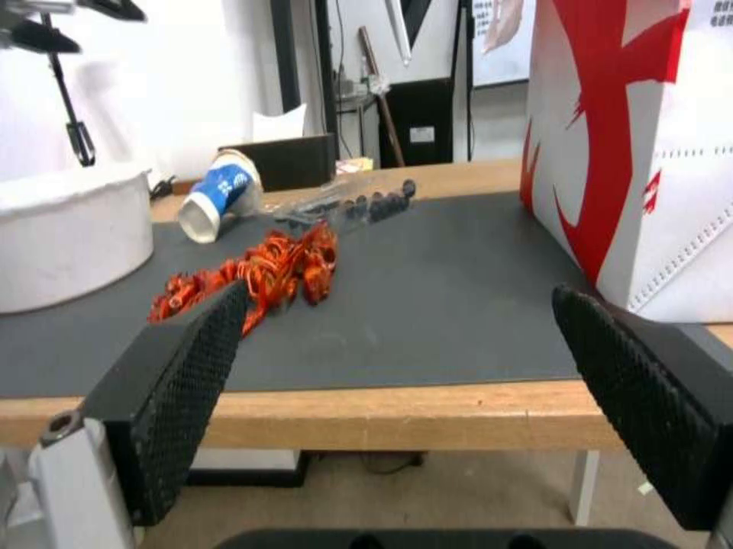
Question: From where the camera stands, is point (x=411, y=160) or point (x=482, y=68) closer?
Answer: Point (x=482, y=68).

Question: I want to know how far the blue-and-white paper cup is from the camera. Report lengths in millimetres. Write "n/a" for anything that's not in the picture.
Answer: Approx. 525 mm.

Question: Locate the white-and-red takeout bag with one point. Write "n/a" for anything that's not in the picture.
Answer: (x=641, y=146)

